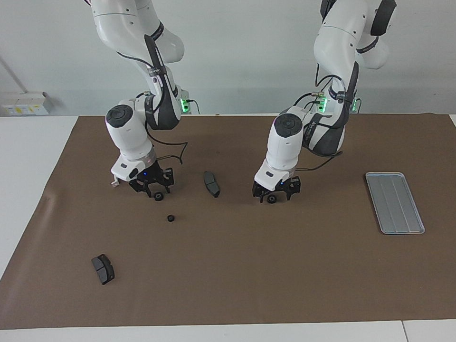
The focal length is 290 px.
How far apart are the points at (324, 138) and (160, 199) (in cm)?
58.8
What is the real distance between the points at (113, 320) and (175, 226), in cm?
29.9
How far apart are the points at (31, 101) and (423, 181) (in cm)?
222.9
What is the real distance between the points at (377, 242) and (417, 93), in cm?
151.5
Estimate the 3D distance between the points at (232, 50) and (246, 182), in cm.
98.4
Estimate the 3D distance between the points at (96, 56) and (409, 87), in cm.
197.0
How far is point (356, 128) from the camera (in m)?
1.203
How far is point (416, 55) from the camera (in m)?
1.768
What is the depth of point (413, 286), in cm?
84.5
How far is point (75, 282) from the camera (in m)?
0.830
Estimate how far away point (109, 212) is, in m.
0.966
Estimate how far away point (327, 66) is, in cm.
77.5
